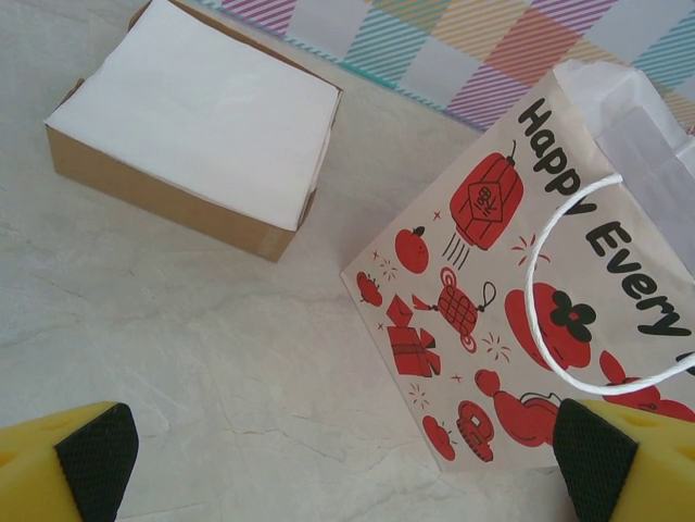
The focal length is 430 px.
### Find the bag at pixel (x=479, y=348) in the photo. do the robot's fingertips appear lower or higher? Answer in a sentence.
The robot's fingertips are lower in the photo.

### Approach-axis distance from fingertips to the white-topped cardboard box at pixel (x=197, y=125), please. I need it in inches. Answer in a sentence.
Ignoring sideways offset, the white-topped cardboard box is ahead of the fingertips along the tool axis by 12.5in.

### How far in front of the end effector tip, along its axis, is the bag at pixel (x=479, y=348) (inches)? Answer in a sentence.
Along where the gripper points, the separation between its tips and the bag is 7.0in.

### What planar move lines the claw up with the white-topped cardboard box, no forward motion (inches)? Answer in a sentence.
Depth aside, aligning with the white-topped cardboard box needs a move of 4.9in to the left and 0.7in up.

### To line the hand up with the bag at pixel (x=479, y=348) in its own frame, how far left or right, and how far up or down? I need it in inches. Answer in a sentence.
To center the bag at pixel (x=479, y=348) on the tool axis, the gripper moves 3.9in to the right and 4.6in down.

